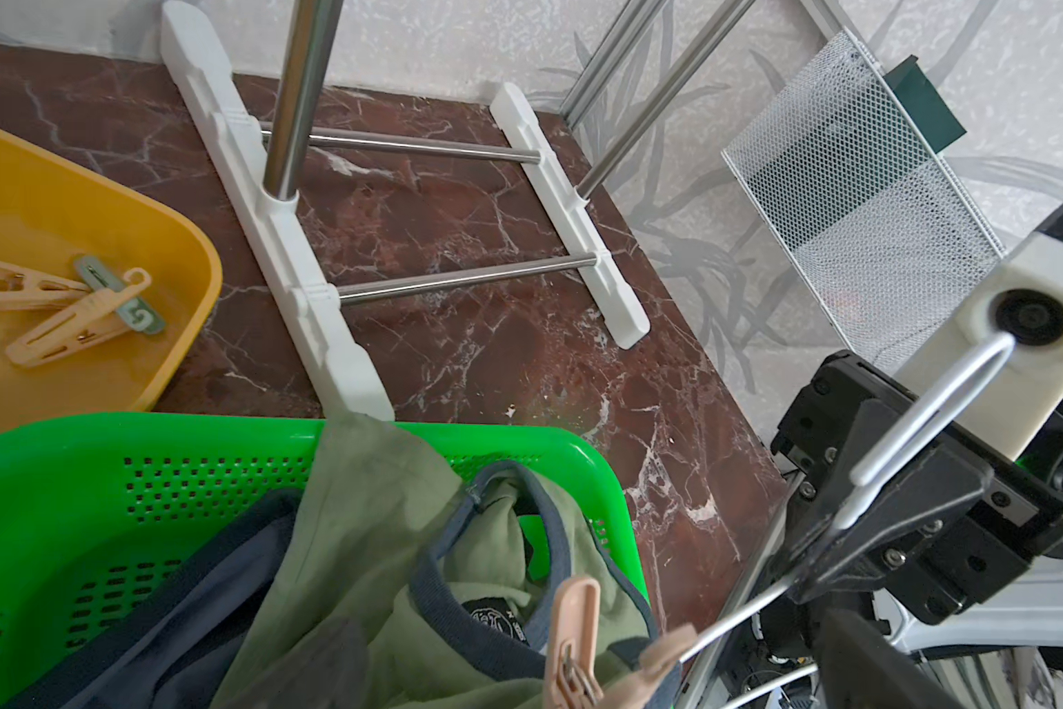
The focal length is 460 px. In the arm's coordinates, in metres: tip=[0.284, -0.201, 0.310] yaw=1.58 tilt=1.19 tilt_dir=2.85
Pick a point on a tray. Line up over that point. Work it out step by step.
Tray: at (39, 200)
Going straight down, the gripper lands at: (304, 703)
Error right in the image ≈ -0.232 m
Error up in the image ≈ 0.235 m
Image right, in the arm's axes = (cos(yaw), sin(yaw)) = (cos(1.58), sin(1.58)) = (-0.009, 1.000)
Image up, in the arm's axes = (-sin(yaw), cos(yaw)) = (-1.000, -0.009)
Move = error right * image right + error up * image up = -0.232 * (-0.009, 1.000) + 0.235 * (-1.000, -0.009) = (-0.233, -0.234) m
Goal = tip + move = (0.284, -0.201) + (-0.233, -0.234) = (0.051, -0.435) m
Distance to move = sqrt((-0.233)^2 + (-0.234)^2) = 0.330 m
Lined up already (within 0.02 m)? 0.330 >= 0.02, so no
